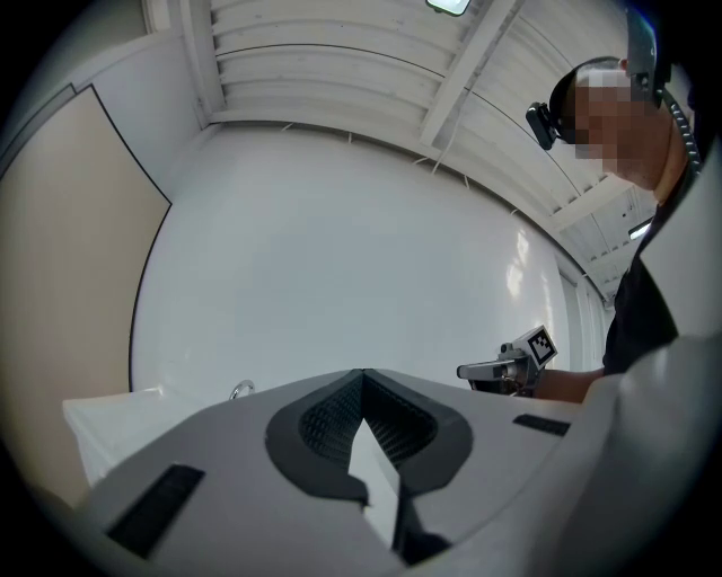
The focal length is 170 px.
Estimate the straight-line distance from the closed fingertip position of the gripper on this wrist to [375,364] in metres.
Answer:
0.672

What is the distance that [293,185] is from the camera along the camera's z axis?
925mm

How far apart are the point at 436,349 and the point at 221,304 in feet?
3.440

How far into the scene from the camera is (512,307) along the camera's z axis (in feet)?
3.284

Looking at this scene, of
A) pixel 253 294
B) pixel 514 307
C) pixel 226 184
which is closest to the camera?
pixel 253 294

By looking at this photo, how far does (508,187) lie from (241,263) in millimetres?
2362

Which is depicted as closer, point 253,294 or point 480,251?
point 253,294

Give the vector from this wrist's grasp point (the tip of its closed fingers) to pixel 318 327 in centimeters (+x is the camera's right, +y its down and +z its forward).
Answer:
(-19.2, 12.2, 60.7)

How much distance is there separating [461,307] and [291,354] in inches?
36.33

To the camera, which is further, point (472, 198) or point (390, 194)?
point (472, 198)

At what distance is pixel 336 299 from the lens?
2.533 ft

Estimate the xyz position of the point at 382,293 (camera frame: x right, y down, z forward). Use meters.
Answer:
(0.107, 0.032, 0.827)

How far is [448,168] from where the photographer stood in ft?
4.255

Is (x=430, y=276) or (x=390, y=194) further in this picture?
(x=390, y=194)

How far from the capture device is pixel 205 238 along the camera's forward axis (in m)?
0.708

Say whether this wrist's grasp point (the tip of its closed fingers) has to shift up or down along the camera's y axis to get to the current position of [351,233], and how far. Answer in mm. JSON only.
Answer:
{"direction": "up", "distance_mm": 343}

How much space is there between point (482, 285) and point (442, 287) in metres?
0.346

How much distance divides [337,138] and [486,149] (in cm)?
133.0

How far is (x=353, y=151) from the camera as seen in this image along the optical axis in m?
1.151

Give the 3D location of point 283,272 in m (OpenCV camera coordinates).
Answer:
(-0.363, -0.070, 0.756)

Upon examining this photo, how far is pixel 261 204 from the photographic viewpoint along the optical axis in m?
0.839

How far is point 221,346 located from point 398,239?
1042mm

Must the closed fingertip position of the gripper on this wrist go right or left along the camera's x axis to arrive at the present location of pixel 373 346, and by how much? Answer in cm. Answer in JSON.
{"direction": "right", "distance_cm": 5.0}

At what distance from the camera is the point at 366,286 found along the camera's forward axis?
819mm

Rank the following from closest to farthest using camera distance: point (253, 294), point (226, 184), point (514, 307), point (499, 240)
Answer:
1. point (253, 294)
2. point (226, 184)
3. point (514, 307)
4. point (499, 240)

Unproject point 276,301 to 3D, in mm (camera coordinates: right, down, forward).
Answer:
(-374, 64, 711)

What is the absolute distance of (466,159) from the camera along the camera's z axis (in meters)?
1.213
